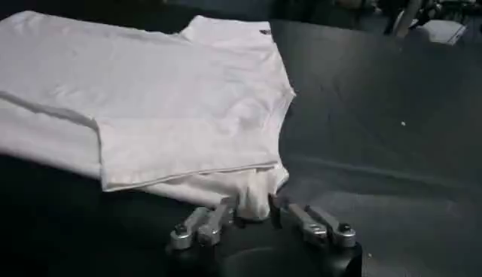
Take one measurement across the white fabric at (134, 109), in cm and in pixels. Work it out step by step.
Actual span ≈ 37.9 cm
Opposite edges: (6, 99), (281, 121)
Span in pixels = √((281 − 6)² + (121 − 99)²) = 276 px
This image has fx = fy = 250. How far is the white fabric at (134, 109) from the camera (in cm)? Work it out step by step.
Depth = focal length × actual span / span in pixels = 250 × 37.9 / 276 = 34.3 cm
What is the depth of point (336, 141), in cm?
32.9
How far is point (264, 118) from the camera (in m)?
0.326
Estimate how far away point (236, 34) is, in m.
0.529
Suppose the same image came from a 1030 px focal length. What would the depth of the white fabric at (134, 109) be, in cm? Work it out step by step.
Depth = focal length × actual span / span in pixels = 1030 × 37.9 / 276 = 141.4 cm
